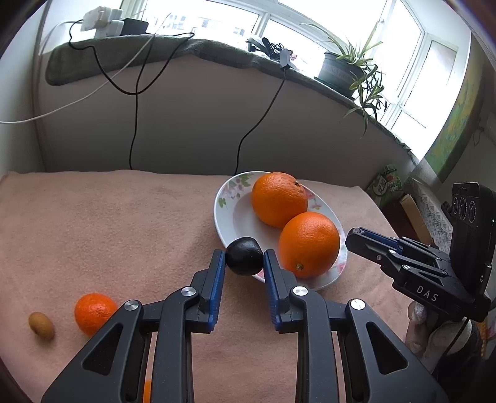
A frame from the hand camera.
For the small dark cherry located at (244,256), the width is 0.024 metres.
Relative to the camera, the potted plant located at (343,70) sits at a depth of 0.377 metres.
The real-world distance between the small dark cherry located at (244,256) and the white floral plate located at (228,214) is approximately 0.104 metres.
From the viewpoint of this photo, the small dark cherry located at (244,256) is 0.111 metres away.
